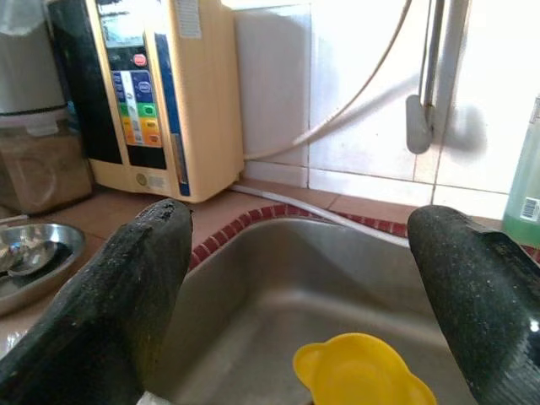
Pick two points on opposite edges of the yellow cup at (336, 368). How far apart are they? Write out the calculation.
Physical span ≈ 12.9 cm
Edges: (294, 368), (407, 368)
Span in pixels = 407 - 294 = 113 px
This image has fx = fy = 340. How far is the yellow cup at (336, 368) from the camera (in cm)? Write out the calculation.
Depth = focal length * physical span / span in pixels = 340 * 12.9 / 113 = 38.8 cm
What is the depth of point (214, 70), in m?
0.457
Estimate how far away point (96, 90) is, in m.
0.474
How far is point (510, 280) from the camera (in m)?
0.062
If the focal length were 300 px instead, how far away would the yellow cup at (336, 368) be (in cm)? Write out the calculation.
Depth = focal length * physical span / span in pixels = 300 * 12.9 / 113 = 34.2 cm
